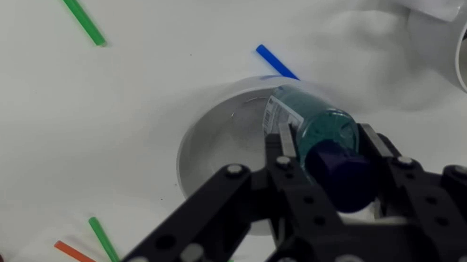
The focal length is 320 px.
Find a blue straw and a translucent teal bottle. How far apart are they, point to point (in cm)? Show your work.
Blue straw: pixel (265, 53), depth ~ 30.3 cm
Translucent teal bottle: pixel (322, 123), depth ~ 16.1 cm
Difference across the image ~ 6.6 cm
Depth difference = 30.3 - 16.1 = 14.2 cm
Distance = sqrt(difference across the image**2 + depth difference**2) = sqrt(6.6**2 + 14.2**2) = 15.7 cm
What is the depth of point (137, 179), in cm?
36.3
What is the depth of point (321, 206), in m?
0.09
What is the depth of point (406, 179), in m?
0.12
